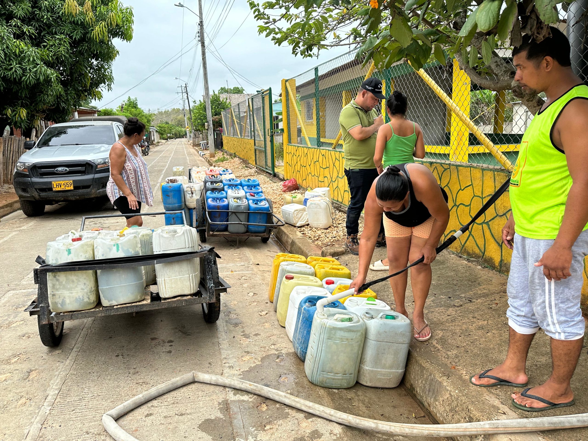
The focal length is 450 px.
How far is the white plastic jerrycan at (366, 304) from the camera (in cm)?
342.0
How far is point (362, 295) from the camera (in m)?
3.777
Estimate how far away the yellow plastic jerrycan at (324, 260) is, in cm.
468.0
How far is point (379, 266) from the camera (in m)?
4.977
